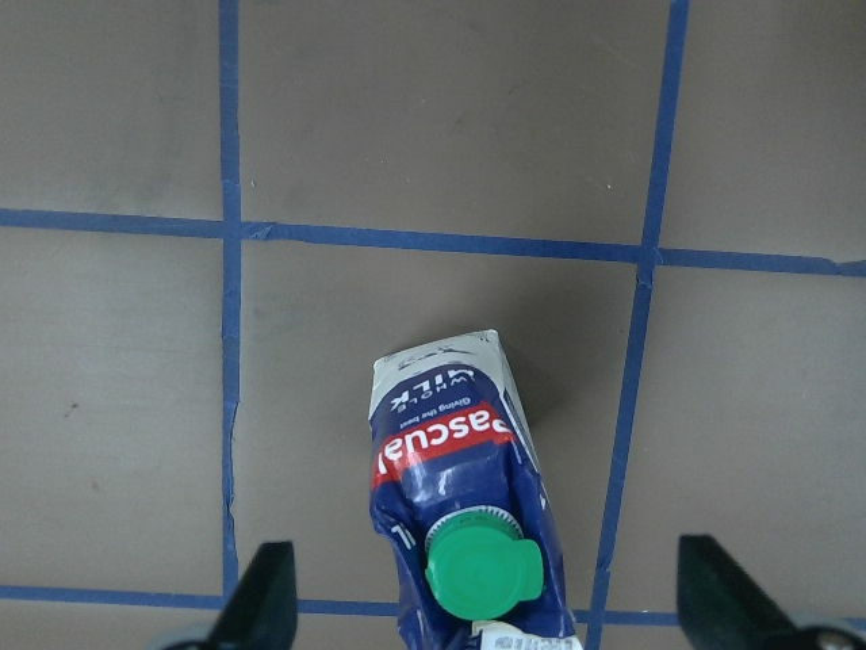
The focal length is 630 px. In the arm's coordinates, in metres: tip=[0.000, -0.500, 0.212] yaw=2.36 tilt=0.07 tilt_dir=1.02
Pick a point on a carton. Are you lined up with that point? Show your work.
Carton: at (447, 432)
Where the gripper would land: (472, 490)
Offset right in the image ~ -0.008 m
Offset up in the image ~ 0.015 m
Image right, in the arm's axes = (cos(yaw), sin(yaw)) = (cos(2.36), sin(2.36)) = (-0.710, 0.704)
Image up, in the arm's axes = (-sin(yaw), cos(yaw)) = (-0.704, -0.710)
Move = offset right * image right + offset up * image up = -0.008 * (-0.710, 0.704) + 0.015 * (-0.704, -0.710) = (-0.005, -0.016) m
New position = tip + move = (0.000, -0.500) + (-0.005, -0.016) = (-0.005, -0.516) m
Length of the move = sqrt((-0.005)**2 + (-0.016)**2) = 0.017 m
Lined up (within 0.02 m)? 0.017 < 0.02, so yes
